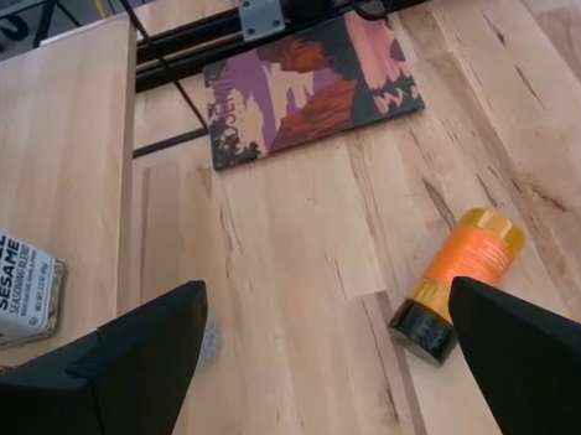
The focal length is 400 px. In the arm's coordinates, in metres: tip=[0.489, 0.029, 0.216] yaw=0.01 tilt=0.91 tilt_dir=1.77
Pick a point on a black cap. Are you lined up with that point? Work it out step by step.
Black cap: at (420, 329)
Where the gripper would land, going straight down: (383, 401)
Offset right in the image: about 0.030 m
Offset up in the image: about 0.038 m
Image right, in the arm's axes = (cos(yaw), sin(yaw)) = (cos(0.01), sin(0.01)) = (1.000, 0.010)
Image up, in the arm's axes = (-sin(yaw), cos(yaw)) = (-0.010, 1.000)
Move = offset right * image right + offset up * image up = 0.030 * (1.000, 0.010) + 0.038 * (-0.010, 1.000) = (0.030, 0.038) m
Goal = tip + move = (0.489, 0.029) + (0.030, 0.038) = (0.519, 0.067) m
Length of the move = sqrt(0.030^2 + 0.038^2) = 0.048 m
Lined up (within 0.02 m)? 0.048 >= 0.02, so no
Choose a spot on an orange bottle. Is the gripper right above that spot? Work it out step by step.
Orange bottle: at (483, 246)
Where the gripper would land, going straight down: (383, 401)
Offset right in the image: about 0.080 m
Offset up in the image: about 0.090 m
Image right, in the arm's axes = (cos(yaw), sin(yaw)) = (cos(0.01), sin(0.01)) = (1.000, 0.010)
Image up, in the arm's axes = (-sin(yaw), cos(yaw)) = (-0.010, 1.000)
Move = offset right * image right + offset up * image up = 0.080 * (1.000, 0.010) + 0.090 * (-0.010, 1.000) = (0.079, 0.091) m
Goal = tip + move = (0.489, 0.029) + (0.079, 0.091) = (0.568, 0.120) m
Length of the move = sqrt(0.079^2 + 0.091^2) = 0.121 m
Lined up (within 0.02 m)? 0.121 >= 0.02, so no
